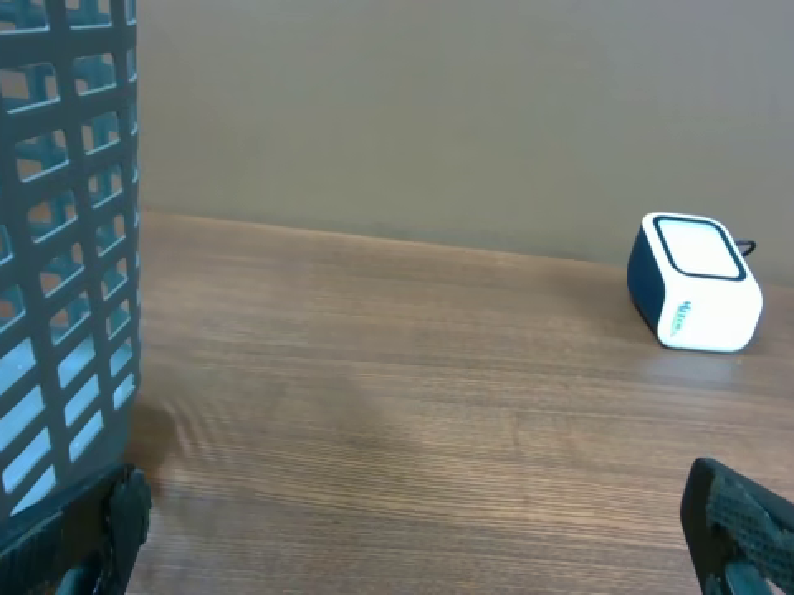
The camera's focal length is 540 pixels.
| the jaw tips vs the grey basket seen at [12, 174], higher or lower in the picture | Lower |
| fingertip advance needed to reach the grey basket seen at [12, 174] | 101 millimeters |
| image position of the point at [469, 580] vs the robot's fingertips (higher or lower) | Lower |
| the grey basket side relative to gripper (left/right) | Left |
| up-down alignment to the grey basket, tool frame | 33 millimeters up |
